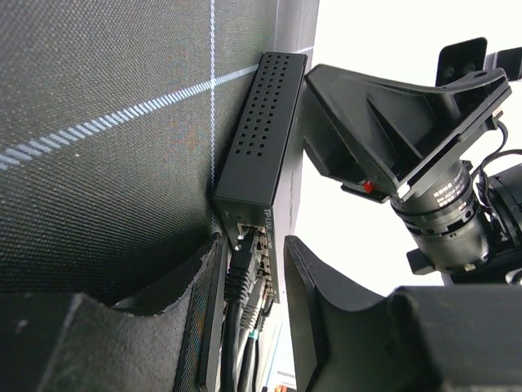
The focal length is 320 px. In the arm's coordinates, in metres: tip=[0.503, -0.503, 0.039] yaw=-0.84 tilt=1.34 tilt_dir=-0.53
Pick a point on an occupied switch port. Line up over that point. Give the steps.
Occupied switch port: pixel (242, 231)
Where the gripper would land: (254, 236)
Offset right in the image: about 0.007 m, ignoring height (the point only appears left of the landing spot because of the viewpoint)
Offset up in the image: about -0.003 m
Image right, in the arm's axes = (cos(yaw), sin(yaw)) = (cos(-0.84), sin(-0.84)) = (0.667, -0.745)
Image up, in the arm's axes = (-sin(yaw), cos(yaw)) = (0.745, 0.667)
Move = offset right * image right + offset up * image up = 0.007 * (0.667, -0.745) + (-0.003) * (0.745, 0.667) = (0.002, -0.007) m
New position = tip + move = (0.503, -0.503) + (0.002, -0.007) = (0.505, -0.510) m
Distance to move = sqrt(0.002^2 + (-0.007)^2) = 0.007 m
Lined up before the move (within 0.02 m)? 0.007 < 0.02, so yes
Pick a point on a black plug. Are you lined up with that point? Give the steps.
Black plug: pixel (239, 262)
Where the gripper would land: (254, 236)
Offset right in the image: about -0.010 m
Offset up in the image: about -0.007 m
Image right, in the arm's axes = (cos(yaw), sin(yaw)) = (cos(-0.84), sin(-0.84)) = (0.667, -0.745)
Image up, in the arm's axes = (-sin(yaw), cos(yaw)) = (0.745, 0.667)
Move = offset right * image right + offset up * image up = -0.010 * (0.667, -0.745) + (-0.007) * (0.745, 0.667) = (-0.012, 0.003) m
New position = tip + move = (0.503, -0.503) + (-0.012, 0.003) = (0.491, -0.500) m
Distance to move = sqrt((-0.012)^2 + 0.003^2) = 0.012 m
Lined up (within 0.02 m)? 0.012 < 0.02, so yes
